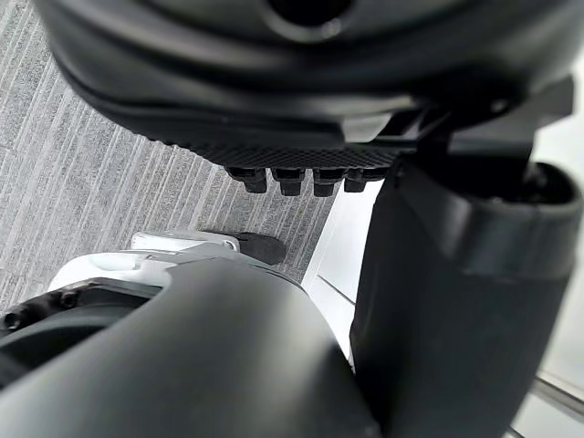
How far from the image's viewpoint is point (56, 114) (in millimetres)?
515

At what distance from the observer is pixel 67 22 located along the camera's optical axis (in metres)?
0.04

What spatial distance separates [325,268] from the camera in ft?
1.70

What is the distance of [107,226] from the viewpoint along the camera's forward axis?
1.811 ft

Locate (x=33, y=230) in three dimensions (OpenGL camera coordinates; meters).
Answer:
(-0.529, 0.005, -0.528)

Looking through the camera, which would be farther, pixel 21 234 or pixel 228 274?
pixel 21 234

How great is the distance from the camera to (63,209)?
0.53 meters

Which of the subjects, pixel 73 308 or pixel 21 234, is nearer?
pixel 73 308

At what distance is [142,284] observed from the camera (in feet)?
0.38

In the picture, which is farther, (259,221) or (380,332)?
(259,221)

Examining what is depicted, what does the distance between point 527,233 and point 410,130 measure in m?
0.03

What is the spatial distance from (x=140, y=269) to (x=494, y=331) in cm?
14.3

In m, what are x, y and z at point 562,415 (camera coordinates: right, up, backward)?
(0.114, -0.081, -0.116)

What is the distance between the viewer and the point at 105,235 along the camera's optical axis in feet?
1.81

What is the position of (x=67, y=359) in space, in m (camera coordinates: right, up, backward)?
(-0.045, -0.024, -0.051)

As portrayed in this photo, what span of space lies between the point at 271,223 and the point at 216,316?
558mm

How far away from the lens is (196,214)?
1.911 ft

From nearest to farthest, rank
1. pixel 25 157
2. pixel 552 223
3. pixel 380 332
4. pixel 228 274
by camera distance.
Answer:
pixel 552 223 → pixel 380 332 → pixel 228 274 → pixel 25 157

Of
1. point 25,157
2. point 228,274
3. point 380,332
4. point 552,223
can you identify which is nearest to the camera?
point 552,223

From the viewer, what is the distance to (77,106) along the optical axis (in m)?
0.52

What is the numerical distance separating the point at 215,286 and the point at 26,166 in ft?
2.24

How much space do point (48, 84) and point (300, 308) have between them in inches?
28.20

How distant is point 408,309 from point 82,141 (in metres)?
0.69
